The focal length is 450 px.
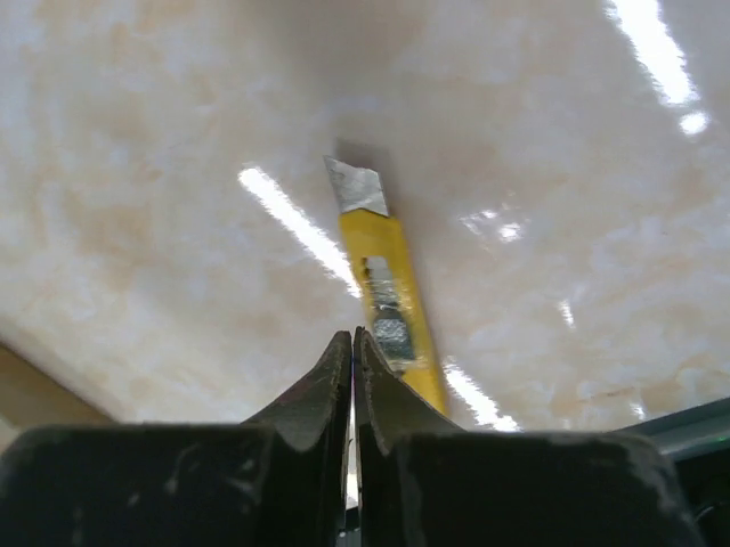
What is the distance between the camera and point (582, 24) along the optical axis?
0.119m

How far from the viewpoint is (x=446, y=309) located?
0.594 feet

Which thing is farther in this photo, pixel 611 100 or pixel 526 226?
pixel 526 226

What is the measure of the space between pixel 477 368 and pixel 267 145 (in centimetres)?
12.6

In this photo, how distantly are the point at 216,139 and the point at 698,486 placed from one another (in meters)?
0.249

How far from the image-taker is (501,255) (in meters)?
0.163

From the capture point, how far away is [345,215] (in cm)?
15.8

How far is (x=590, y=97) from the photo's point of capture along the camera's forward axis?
129 millimetres

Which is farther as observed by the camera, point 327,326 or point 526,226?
point 327,326

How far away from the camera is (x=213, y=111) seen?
0.152 meters

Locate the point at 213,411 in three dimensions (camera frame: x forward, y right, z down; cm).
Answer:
(25.1, -8.5, 7.6)

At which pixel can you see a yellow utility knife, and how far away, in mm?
[382, 285], 170 mm

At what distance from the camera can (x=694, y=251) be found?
5.84 inches

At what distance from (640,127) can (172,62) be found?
147 millimetres

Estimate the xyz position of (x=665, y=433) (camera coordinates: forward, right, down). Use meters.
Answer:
(0.197, 0.134, 0.070)

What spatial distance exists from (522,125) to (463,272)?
0.057 m

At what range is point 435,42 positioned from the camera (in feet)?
0.420

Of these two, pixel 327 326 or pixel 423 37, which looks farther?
pixel 327 326
